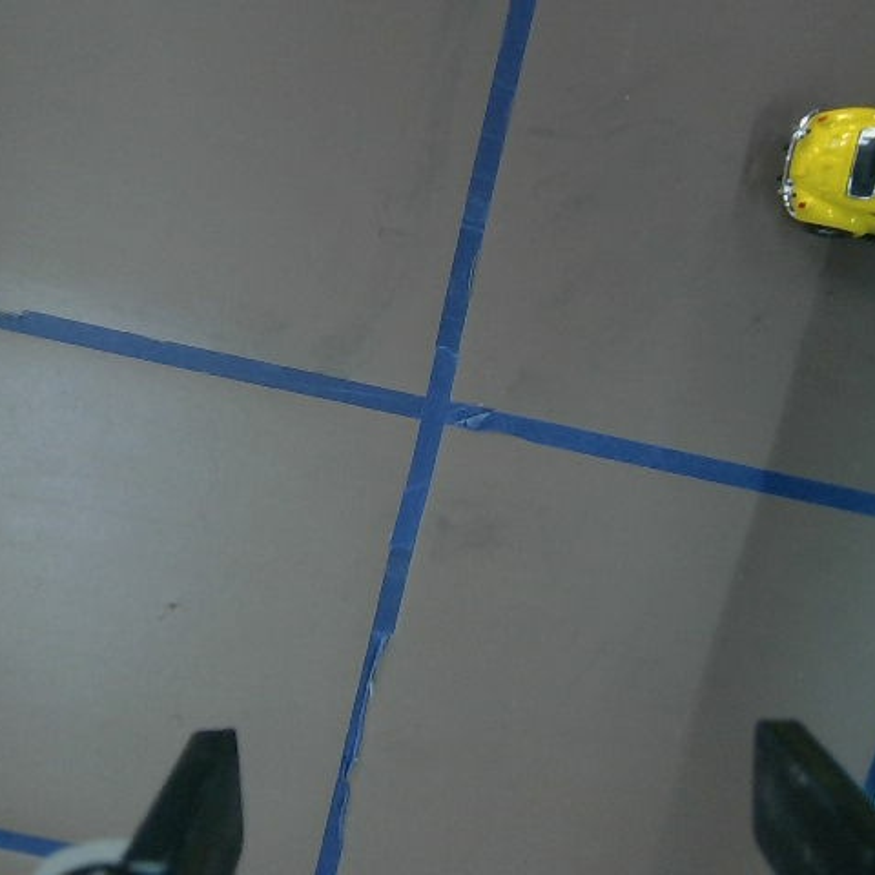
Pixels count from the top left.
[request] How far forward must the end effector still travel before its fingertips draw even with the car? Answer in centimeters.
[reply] 16.9 cm.
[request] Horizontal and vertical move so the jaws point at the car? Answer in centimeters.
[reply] Right: 15.3 cm, up: 14.3 cm.
